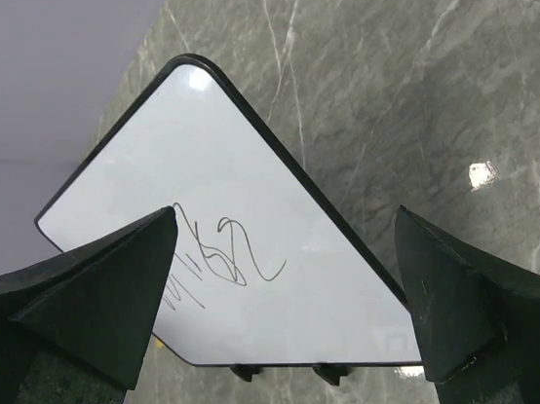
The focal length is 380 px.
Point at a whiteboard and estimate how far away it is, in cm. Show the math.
Pixel: (273, 284)
Edge pixels: (109, 132), (368, 365)
Span in pixels = sqrt((368 - 109)**2 + (365 - 132)**2) = 348 px
Actual span ~ 29.7 cm
Distance = focal length * actual span / span in pixels = 380 * 29.7 / 348 = 32.4 cm
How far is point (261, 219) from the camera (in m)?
0.28
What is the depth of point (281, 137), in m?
0.46
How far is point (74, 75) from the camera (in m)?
0.74
